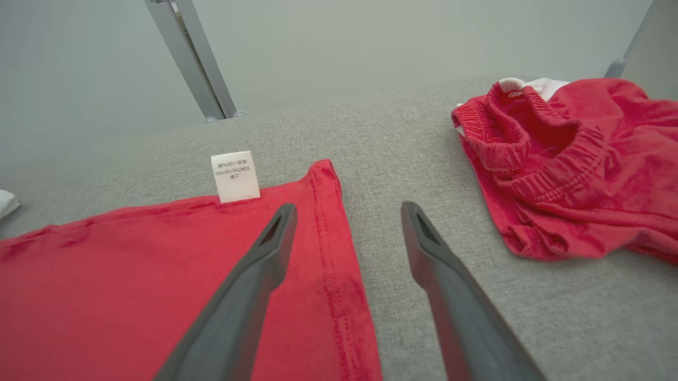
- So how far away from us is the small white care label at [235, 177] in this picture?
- Around 17.4 cm
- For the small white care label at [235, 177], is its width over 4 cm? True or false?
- False
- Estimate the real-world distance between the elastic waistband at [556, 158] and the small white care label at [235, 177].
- Around 18.7 cm
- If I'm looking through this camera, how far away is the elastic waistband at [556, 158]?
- Around 13.3 cm
